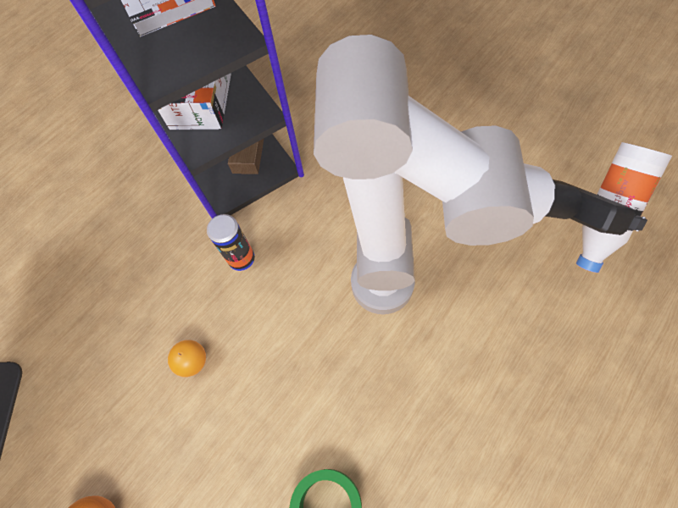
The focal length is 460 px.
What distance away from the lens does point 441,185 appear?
44.4 cm

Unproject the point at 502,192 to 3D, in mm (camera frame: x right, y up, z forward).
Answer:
(155, 58, 433)

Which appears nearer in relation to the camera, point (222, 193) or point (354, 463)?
point (354, 463)

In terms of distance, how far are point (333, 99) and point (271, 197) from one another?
570mm

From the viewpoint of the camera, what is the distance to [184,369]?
75.3cm

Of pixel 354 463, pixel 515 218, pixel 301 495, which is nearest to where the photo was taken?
pixel 515 218

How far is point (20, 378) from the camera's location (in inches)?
31.87

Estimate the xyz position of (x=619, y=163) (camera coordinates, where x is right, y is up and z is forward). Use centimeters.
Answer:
(34.4, 11.1, 56.1)

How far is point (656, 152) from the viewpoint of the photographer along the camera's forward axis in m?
0.53

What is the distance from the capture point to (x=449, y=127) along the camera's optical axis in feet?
1.42

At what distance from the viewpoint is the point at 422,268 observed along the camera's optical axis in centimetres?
85.4

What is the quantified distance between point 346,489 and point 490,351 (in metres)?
0.33

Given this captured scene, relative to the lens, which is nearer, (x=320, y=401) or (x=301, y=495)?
(x=301, y=495)

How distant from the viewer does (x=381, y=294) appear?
79.1cm

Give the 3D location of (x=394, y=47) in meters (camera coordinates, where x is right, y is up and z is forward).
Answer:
(0.050, 0.185, 0.411)

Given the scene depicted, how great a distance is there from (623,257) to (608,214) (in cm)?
40.9

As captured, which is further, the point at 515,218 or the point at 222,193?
the point at 222,193

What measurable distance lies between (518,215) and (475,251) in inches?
16.86

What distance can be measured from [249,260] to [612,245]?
0.58 m

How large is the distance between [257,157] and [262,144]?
52mm

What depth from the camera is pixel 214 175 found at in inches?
37.37

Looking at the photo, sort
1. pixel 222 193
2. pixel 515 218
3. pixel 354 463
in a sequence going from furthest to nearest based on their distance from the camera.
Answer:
pixel 222 193 > pixel 354 463 > pixel 515 218

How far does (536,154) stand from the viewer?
0.94 meters
